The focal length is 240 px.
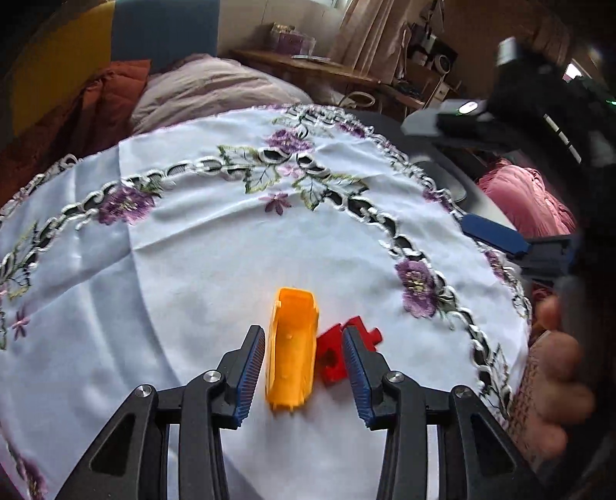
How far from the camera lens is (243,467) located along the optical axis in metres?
0.091

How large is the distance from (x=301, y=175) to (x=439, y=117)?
0.185 m

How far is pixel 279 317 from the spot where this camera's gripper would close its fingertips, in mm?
15

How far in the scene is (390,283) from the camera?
0.612 feet

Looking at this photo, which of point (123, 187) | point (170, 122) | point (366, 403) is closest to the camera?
point (366, 403)

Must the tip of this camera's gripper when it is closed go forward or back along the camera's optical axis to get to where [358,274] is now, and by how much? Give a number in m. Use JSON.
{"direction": "forward", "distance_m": 0.054}

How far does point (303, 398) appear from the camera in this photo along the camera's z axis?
0.118 m

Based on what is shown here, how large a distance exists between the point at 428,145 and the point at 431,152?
4.8 centimetres

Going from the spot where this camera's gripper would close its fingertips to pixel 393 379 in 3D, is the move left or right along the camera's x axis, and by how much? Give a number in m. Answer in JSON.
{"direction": "right", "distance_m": 0.032}

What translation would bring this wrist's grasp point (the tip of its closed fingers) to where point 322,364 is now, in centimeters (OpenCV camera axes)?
(1.2, 2.2, 0.3)

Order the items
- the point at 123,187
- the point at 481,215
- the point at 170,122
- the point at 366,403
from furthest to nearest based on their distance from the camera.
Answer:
the point at 481,215 → the point at 170,122 → the point at 123,187 → the point at 366,403

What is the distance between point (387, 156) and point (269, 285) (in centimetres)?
29.7

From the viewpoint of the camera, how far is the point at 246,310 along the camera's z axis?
0.148 metres

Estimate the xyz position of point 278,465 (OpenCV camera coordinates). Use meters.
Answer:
(-0.013, 0.109, 0.097)

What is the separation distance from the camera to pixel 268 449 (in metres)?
0.102

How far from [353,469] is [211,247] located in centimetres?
17.9

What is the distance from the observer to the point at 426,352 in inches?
6.23

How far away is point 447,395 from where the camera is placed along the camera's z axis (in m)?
0.066

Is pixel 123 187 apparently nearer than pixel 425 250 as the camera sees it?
Yes

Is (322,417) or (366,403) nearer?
(366,403)

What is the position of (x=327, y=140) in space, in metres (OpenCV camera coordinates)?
(0.035, -0.181, 0.300)

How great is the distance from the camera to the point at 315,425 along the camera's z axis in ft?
0.380

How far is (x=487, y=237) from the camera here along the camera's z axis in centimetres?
12.9

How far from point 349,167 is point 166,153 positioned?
218 millimetres

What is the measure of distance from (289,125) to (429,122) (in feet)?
0.922

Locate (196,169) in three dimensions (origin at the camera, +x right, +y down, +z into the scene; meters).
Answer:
(-0.106, -0.100, 0.206)

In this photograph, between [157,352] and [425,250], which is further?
[425,250]
